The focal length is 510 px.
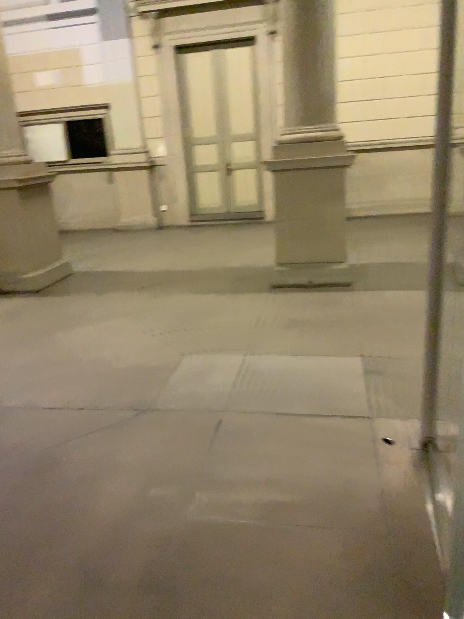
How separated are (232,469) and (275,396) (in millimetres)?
778

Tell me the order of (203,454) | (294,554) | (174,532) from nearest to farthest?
(294,554), (174,532), (203,454)

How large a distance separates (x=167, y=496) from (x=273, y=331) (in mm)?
2131

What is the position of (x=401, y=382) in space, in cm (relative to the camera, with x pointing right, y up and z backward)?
(108, -50, -326)

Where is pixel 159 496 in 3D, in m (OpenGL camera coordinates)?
(-0.33, -0.89, -2.36)

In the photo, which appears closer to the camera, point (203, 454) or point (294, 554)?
point (294, 554)

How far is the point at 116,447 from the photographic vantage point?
9.07 feet

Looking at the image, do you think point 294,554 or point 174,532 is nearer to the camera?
point 294,554

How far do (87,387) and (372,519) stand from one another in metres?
2.14

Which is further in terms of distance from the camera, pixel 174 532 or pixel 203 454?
pixel 203 454

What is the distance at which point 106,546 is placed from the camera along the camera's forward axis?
6.80 ft

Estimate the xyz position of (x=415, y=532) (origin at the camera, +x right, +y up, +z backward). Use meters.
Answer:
(0.73, -0.90, -2.01)

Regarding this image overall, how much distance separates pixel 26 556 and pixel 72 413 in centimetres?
117

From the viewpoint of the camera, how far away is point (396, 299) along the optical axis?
4.65m

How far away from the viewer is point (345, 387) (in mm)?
3250

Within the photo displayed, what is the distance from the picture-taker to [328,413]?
2.95 metres

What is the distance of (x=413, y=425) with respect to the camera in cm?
276

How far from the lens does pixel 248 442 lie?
107 inches

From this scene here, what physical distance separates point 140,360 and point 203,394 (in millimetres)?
803

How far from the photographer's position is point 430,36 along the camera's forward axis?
2.79 m

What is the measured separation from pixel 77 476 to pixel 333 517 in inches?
49.5

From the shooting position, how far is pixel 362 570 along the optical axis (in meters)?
1.87

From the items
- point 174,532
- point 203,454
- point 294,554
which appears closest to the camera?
point 294,554
